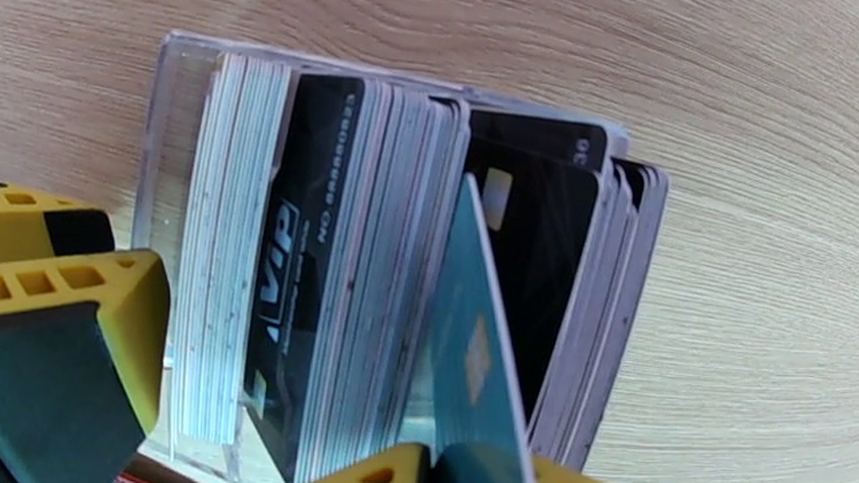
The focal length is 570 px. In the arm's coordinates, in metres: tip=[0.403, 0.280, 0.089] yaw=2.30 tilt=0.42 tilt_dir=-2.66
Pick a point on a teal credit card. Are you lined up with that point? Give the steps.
Teal credit card: at (471, 352)
Where the gripper would land: (454, 463)
Offset right in the picture ≈ 0.001 m
Offset up in the picture ≈ 0.026 m
Picture right, in the arm's axes = (cos(yaw), sin(yaw)) = (cos(2.30), sin(2.30)) = (-0.666, 0.746)
Picture up, in the arm's axes = (-sin(yaw), cos(yaw)) = (-0.746, -0.666)
Move = offset right * picture right + offset up * picture up = 0.001 * (-0.666, 0.746) + 0.026 * (-0.746, -0.666) = (-0.020, -0.017) m
Goal = tip + move = (0.403, 0.280) + (-0.020, -0.017) = (0.383, 0.263) m
Distance to move = sqrt((-0.020)^2 + (-0.017)^2) = 0.026 m
Lined up (within 0.02 m)? 0.026 >= 0.02, so no
